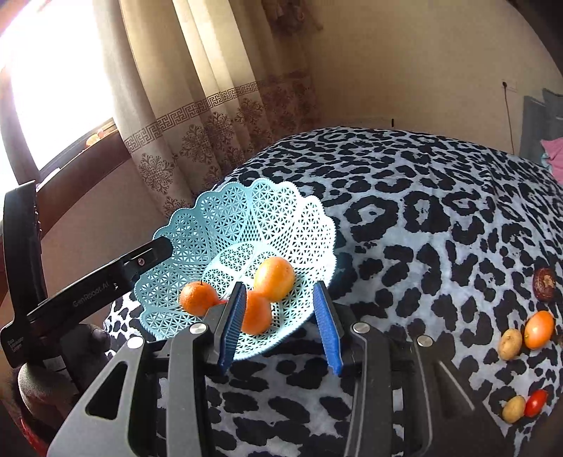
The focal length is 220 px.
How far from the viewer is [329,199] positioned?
0.974ft

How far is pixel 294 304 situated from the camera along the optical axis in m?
0.188

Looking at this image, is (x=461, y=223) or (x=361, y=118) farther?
(x=361, y=118)

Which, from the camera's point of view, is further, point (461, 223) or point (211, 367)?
point (461, 223)

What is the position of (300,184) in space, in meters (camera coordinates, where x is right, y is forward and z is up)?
(0.033, 0.339, 0.076)

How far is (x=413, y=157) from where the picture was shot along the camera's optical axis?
1.066ft

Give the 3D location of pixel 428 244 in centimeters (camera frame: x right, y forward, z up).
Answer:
(16.7, 20.2, -1.4)

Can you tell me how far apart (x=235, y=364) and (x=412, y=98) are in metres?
1.691

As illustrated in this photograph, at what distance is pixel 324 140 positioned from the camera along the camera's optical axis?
44.8cm

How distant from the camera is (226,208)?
0.934ft

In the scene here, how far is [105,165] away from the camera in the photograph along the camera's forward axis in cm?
48.6

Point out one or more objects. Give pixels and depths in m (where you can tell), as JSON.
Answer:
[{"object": "black-and-white blanket", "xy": [405, 218], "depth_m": 0.235}, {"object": "dark brown fruit", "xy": [544, 284]}, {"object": "red tomato", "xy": [536, 403]}, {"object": "light blue lattice basket", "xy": [246, 218], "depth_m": 0.282}, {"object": "orange fruit", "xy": [538, 329]}]

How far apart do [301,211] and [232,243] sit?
4.07 inches

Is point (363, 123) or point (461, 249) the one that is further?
point (363, 123)

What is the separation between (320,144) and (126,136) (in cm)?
55.7

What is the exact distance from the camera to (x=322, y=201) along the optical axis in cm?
29.8

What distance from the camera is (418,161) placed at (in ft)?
1.028

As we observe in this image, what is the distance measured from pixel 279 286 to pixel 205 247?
0.432 feet
